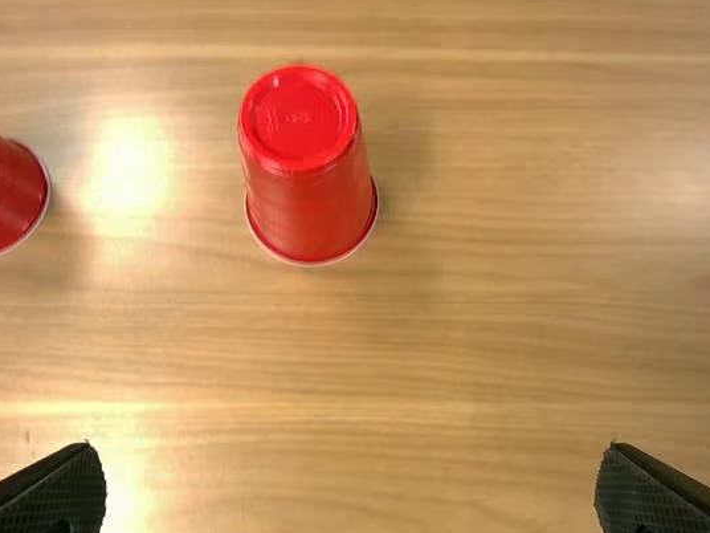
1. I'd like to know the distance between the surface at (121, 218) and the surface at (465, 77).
28.3 cm.
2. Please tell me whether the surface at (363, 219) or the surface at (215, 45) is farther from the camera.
The surface at (215, 45).
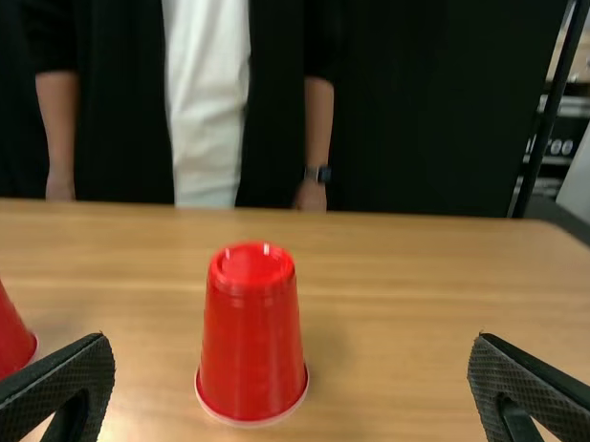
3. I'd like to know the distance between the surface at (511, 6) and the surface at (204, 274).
81.6 cm.
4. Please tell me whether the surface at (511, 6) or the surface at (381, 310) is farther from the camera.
The surface at (511, 6).
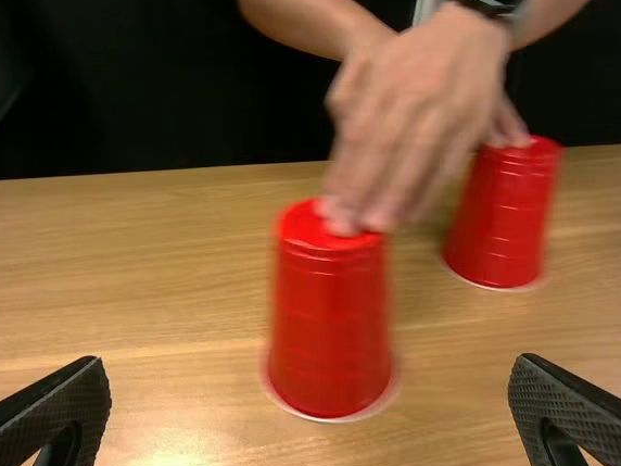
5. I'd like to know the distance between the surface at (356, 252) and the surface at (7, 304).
31.2 cm.
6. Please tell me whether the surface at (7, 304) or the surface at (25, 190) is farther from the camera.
The surface at (25, 190).
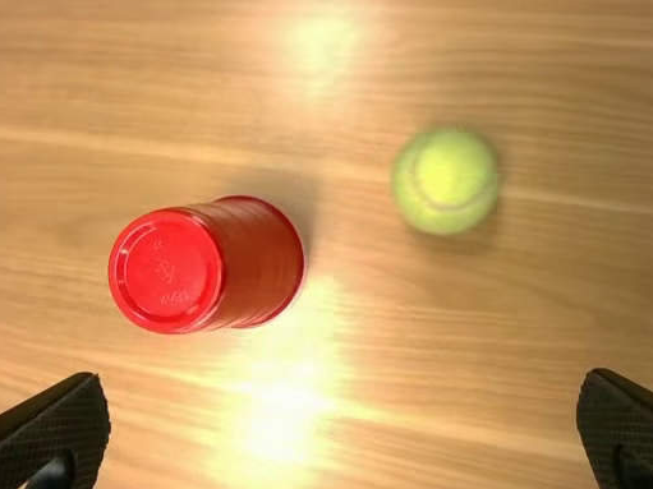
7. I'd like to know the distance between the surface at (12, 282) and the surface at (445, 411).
33.9 cm.
